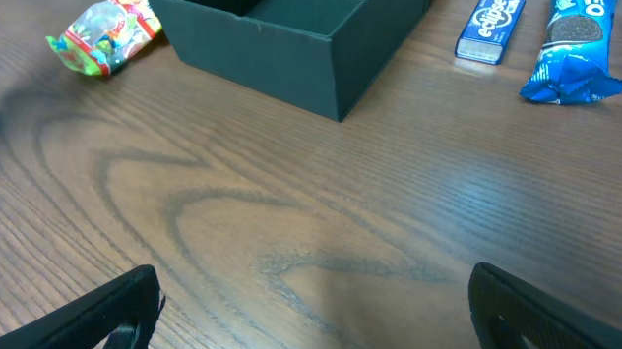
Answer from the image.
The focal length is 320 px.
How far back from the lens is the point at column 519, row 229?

I'd say 20 cm.

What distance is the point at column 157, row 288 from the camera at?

Its depth is about 10 cm.

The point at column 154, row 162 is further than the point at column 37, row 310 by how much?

The point at column 154, row 162 sits 6 cm further back.

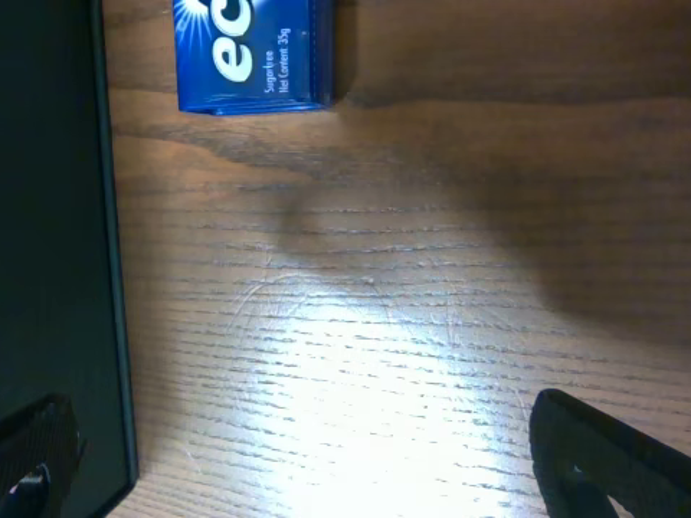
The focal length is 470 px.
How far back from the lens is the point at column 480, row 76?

I'd say 12 cm.

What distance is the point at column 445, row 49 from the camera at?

Its depth is about 12 cm.

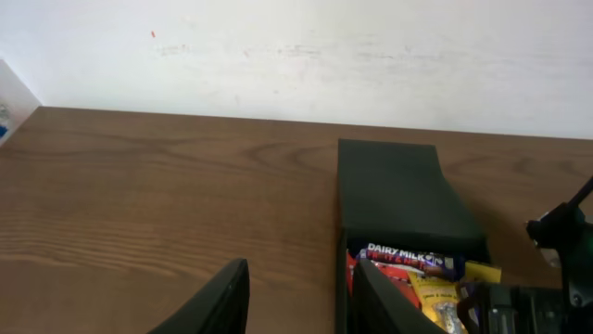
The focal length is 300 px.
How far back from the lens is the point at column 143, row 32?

I'd say 57 cm.

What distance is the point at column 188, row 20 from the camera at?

Its depth is about 55 cm.

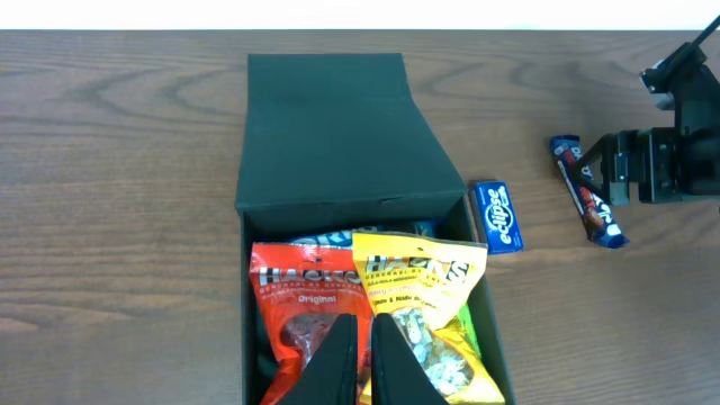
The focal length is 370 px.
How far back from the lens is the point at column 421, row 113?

I'd say 43 cm.

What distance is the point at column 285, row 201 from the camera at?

Its depth is about 30 cm.

